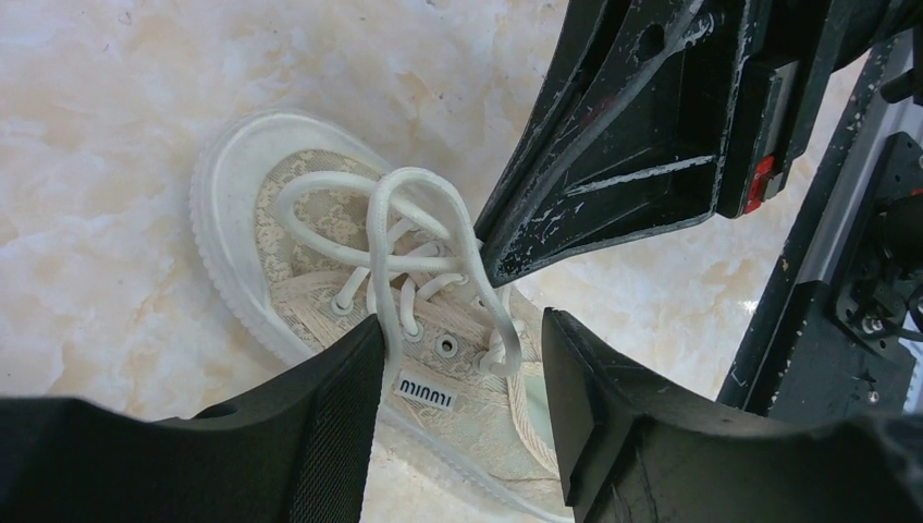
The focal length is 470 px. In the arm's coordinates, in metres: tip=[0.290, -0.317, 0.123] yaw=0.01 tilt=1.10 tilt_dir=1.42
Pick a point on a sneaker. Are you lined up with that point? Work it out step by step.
Sneaker: at (293, 184)
Spot straight below the gripper: (438, 329)
Error right in the image ≈ -0.059 m
Error up in the image ≈ 0.059 m
Image right, in the arm's axes = (cos(yaw), sin(yaw)) = (cos(0.01), sin(0.01)) = (1.000, 0.010)
Image up, in the arm's axes = (-sin(yaw), cos(yaw)) = (-0.010, 1.000)
Move = error right * image right + error up * image up = -0.059 * (1.000, 0.010) + 0.059 * (-0.010, 1.000) = (-0.060, 0.058) m
Target = tip + move = (0.290, -0.317) + (-0.060, 0.058) = (0.230, -0.259) m
Length of the move = sqrt((-0.060)^2 + 0.058^2) = 0.083 m
Lined up (within 0.02 m)? 0.083 >= 0.02, so no
